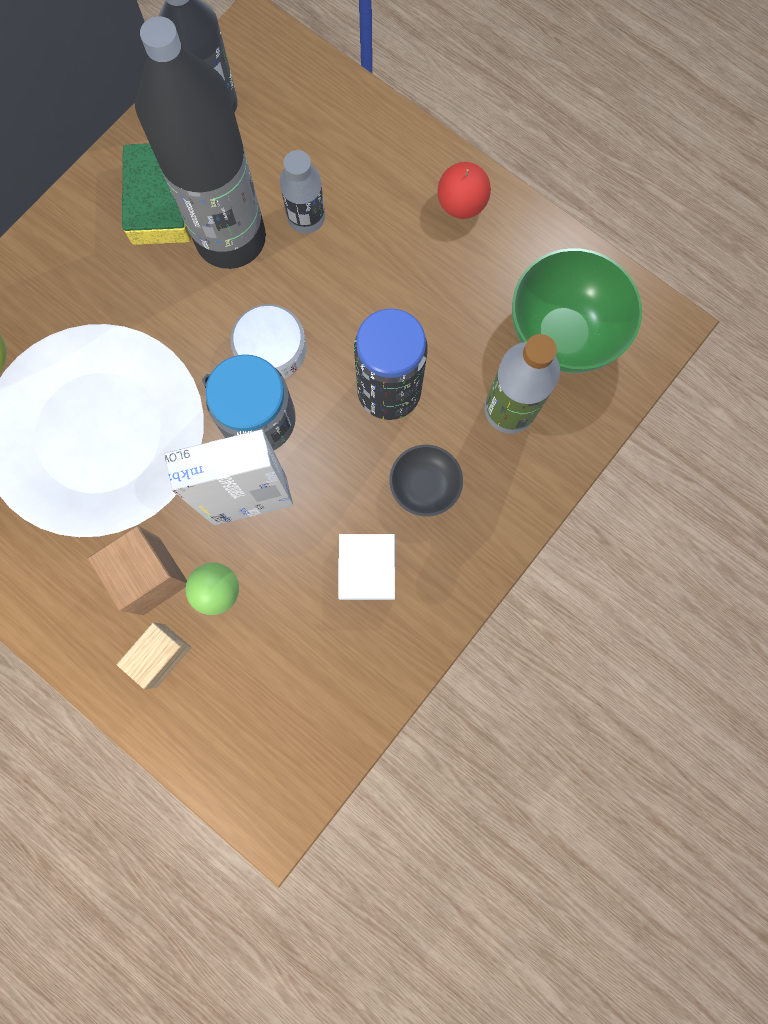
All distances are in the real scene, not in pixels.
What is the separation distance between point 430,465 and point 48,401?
452 millimetres

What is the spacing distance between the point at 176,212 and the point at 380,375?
35.5cm

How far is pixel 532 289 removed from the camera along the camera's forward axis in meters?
0.902

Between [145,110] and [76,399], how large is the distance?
339 mm

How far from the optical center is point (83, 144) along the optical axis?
1383 mm

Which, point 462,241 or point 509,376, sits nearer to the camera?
point 509,376

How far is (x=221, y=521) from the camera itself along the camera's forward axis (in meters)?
0.862

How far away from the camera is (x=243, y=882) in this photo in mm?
1582

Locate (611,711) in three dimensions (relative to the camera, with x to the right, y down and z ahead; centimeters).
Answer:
(49.0, 43.0, 165.1)

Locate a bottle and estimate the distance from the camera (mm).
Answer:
(198, 148), 718 mm

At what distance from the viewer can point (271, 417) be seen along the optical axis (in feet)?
2.624

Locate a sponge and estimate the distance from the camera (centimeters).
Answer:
(148,200), 90.9 centimeters

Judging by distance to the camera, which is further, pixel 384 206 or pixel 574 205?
pixel 574 205

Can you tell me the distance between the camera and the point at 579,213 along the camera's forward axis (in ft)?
6.159

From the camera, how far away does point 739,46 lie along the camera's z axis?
1.970 m

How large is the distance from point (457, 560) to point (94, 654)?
1.363 feet

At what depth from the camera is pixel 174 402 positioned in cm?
88.9

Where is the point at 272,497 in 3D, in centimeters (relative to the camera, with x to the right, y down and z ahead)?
(-11.8, -1.5, 81.4)
